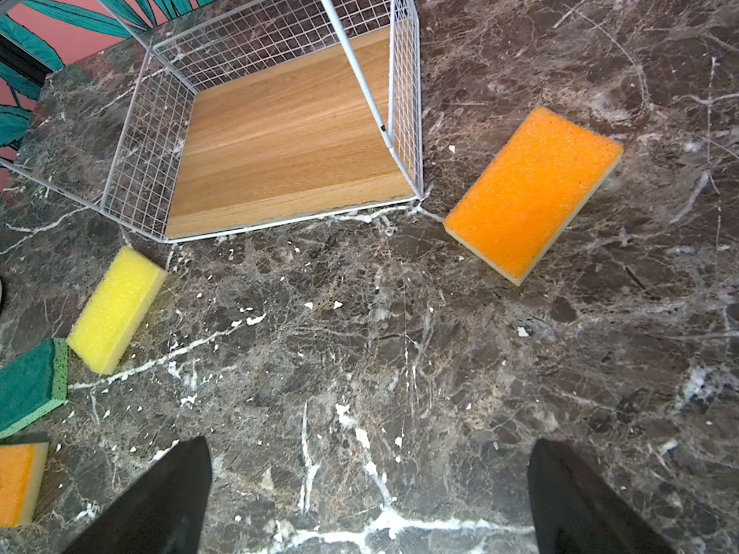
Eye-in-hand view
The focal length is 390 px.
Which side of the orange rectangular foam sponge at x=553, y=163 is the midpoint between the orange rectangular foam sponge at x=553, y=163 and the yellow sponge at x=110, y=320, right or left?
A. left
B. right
A
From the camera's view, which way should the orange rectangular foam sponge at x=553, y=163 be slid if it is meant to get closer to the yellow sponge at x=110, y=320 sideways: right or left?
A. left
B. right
A
